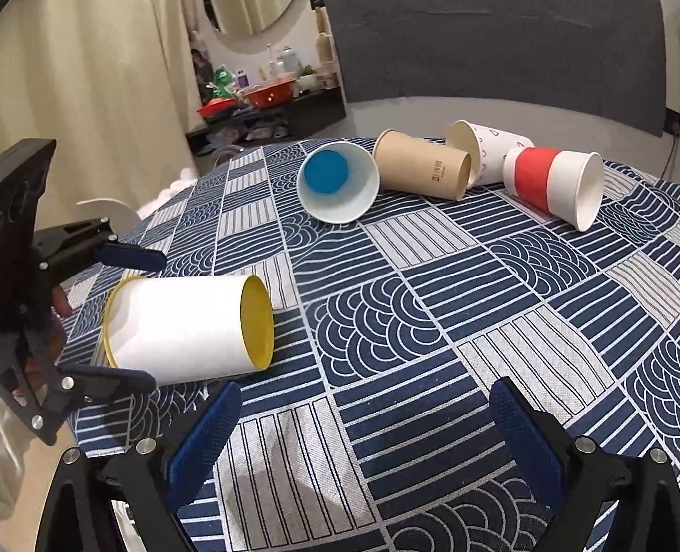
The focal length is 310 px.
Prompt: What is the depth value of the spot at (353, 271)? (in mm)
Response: 232 mm.

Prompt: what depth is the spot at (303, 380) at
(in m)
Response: 0.166 m.

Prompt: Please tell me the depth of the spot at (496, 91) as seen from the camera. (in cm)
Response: 75.1 cm.

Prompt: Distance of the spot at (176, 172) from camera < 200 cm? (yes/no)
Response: Yes.

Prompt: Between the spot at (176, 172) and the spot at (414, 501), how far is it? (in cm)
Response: 134.3 cm.

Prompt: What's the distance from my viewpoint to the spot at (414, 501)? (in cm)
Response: 10.3 cm.

